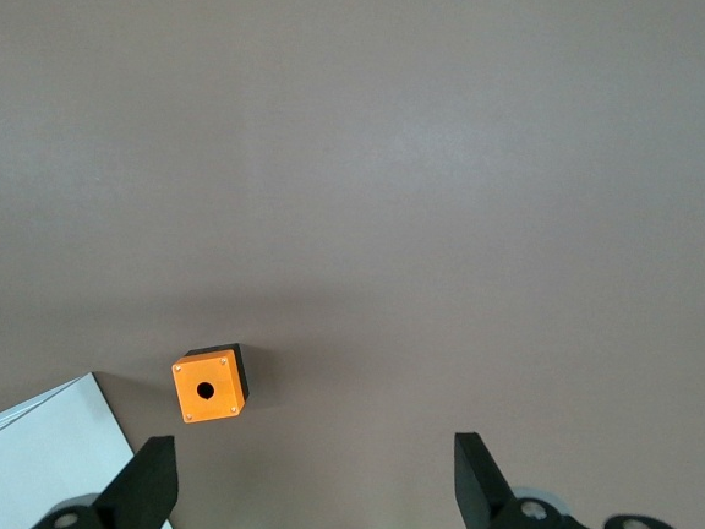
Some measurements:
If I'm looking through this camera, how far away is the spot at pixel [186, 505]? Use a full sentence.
The range from the camera to the spot at pixel [186, 505] is 670 millimetres.
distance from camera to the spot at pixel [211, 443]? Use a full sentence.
The spot at pixel [211, 443] is at a depth of 658 millimetres.
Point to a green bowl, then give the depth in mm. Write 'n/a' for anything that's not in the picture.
n/a
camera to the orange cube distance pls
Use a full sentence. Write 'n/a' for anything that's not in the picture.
From the look of it, the orange cube is 593 millimetres from the camera.
